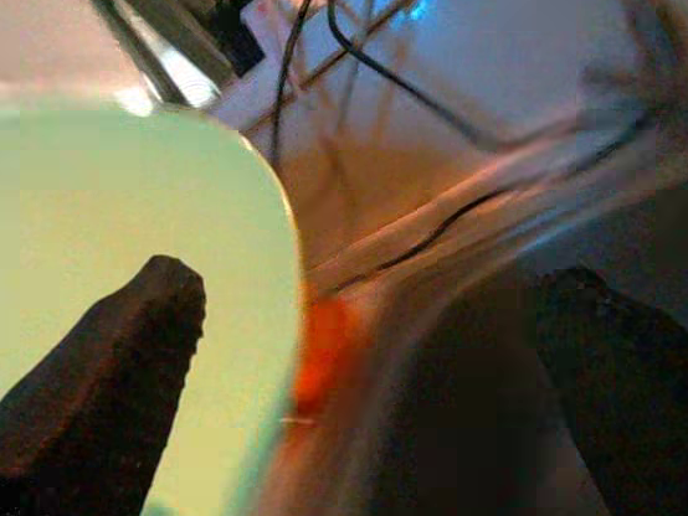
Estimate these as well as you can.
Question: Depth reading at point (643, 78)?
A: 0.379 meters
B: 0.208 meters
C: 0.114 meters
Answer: A

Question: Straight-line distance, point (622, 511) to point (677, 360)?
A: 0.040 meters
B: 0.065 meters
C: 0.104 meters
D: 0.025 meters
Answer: D

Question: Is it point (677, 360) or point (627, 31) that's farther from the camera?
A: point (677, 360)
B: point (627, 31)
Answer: B

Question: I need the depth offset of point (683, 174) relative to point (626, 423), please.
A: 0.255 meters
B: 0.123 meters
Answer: A

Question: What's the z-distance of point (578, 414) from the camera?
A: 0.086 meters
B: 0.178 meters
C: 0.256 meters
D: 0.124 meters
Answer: A

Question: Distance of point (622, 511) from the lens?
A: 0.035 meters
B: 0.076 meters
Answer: B

